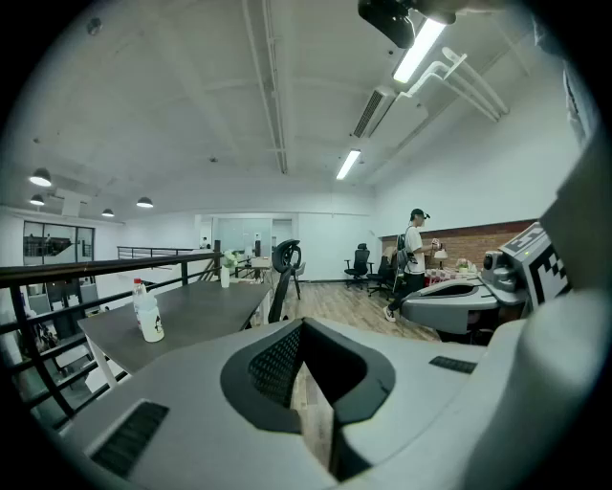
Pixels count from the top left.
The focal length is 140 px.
the spot at [317, 165] range from camera - 3.7 metres
the spot at [394, 256] compared to the spot at [255, 193], nearer - The spot at [394, 256]
the spot at [232, 243]/the spot at [180, 296] closer to camera - The spot at [180, 296]
d(the spot at [351, 147], the spot at [232, 243]) - 5.0 metres
